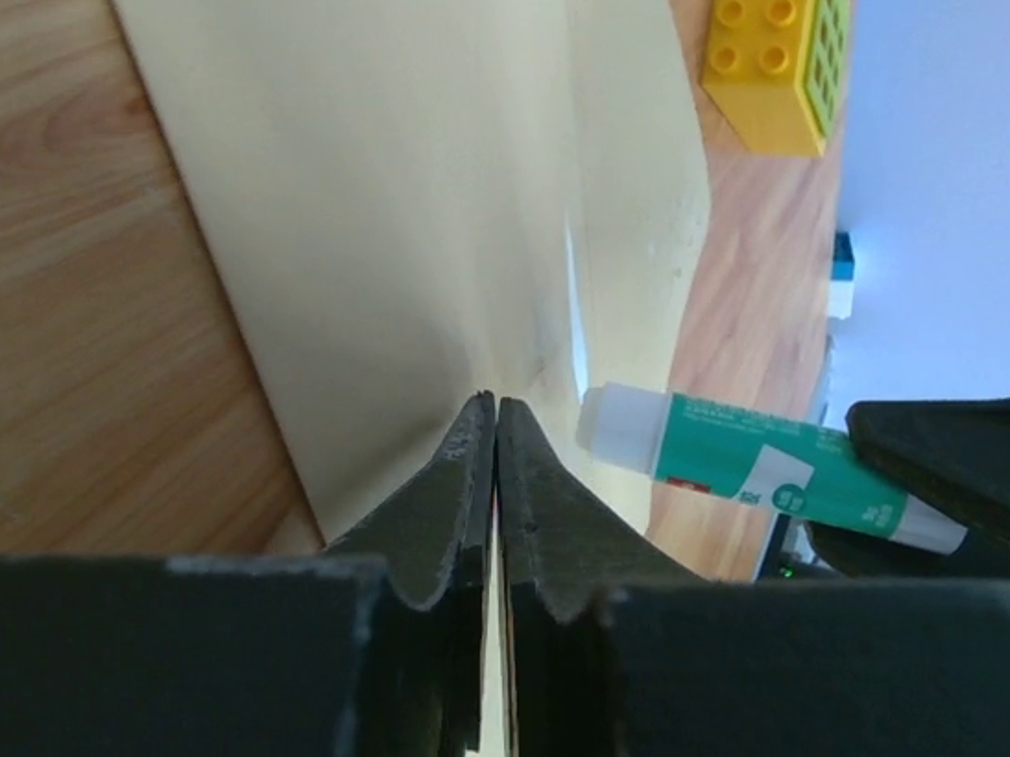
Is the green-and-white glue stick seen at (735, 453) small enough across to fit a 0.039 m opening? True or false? true
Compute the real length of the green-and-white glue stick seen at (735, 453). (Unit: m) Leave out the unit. 0.068
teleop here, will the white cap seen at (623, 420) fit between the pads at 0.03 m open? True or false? true
